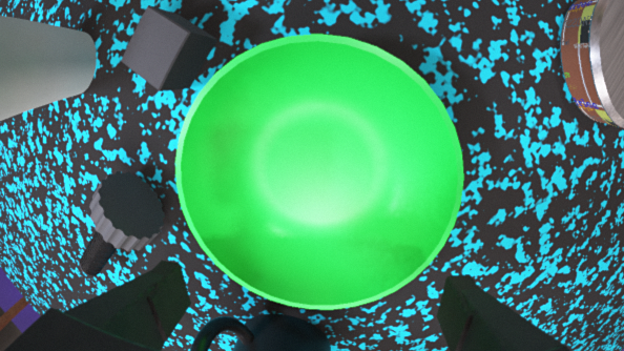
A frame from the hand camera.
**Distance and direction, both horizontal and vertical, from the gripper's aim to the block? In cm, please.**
6.9 left / 9.5 up

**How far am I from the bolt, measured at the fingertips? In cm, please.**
11.6

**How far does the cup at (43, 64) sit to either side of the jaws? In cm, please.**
15.1 left

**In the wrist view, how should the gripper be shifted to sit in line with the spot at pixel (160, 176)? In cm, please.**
10.4 left / 2.5 up

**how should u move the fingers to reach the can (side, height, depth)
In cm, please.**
15.7 right / 10.2 up / 3.0 forward

